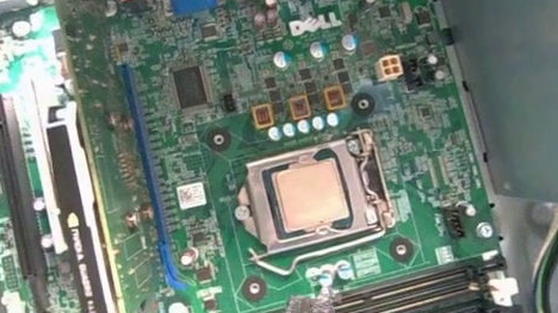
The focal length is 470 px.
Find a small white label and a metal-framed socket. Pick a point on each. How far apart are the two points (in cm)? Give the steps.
Small white label: pixel (188, 195), depth ≈ 23.5 cm
Metal-framed socket: pixel (259, 226), depth ≈ 23.2 cm
Offset across the image ≈ 3.8 cm
Depth offset = 23.5 - 23.2 = 0.3 cm
Distance = sqrt(offset across the image^2 + depth offset^2) = sqrt(3.8^2 + 0.3^2) = 3.8 cm
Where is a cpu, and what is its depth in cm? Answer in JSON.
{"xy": [311, 195], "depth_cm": 23.1}
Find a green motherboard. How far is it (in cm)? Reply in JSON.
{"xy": [199, 150], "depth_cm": 23.7}
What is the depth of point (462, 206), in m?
0.232
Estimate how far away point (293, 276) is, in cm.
23.4
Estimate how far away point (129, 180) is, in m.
0.199
